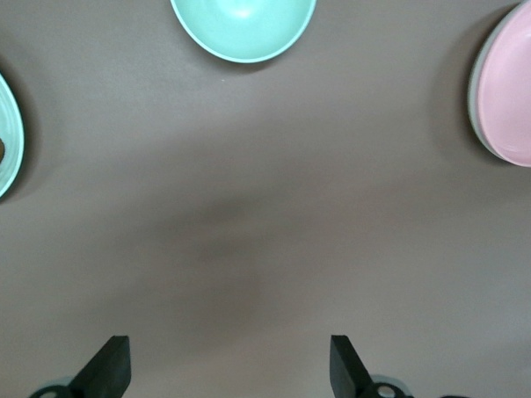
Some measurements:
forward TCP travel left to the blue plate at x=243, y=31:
20 centimetres
